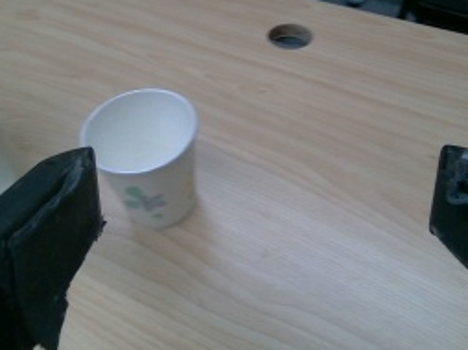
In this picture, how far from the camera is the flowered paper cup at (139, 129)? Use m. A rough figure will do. 0.28 metres.
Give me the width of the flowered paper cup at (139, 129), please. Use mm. 65 millimetres.
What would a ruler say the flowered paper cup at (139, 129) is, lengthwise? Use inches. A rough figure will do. 4 inches.
